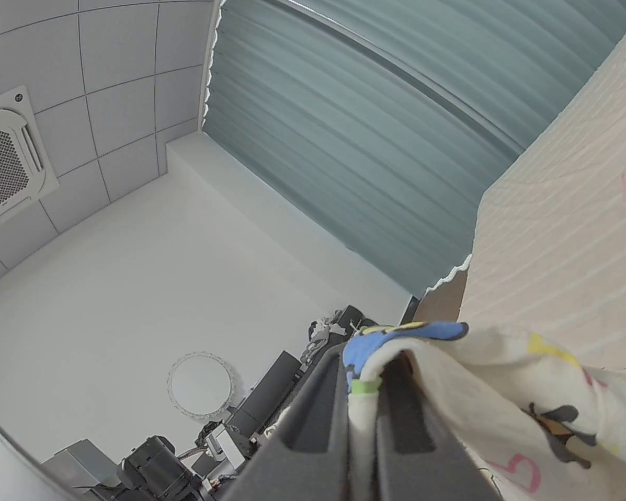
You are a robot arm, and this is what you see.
estimated depth of the surface at [362, 68]:
4.9 ft
estimated depth of the surface at [311, 98]:
6.0 ft
estimated depth of the surface at [192, 104]:
8.0 ft
estimated depth of the surface at [431, 211]:
6.2 ft
estimated depth of the surface at [154, 231]:
8.1 ft
estimated depth of the surface at [293, 289]:
8.6 ft
Euclidean distance the surface at [154, 231] to the surface at [293, 289]:
4.8 ft
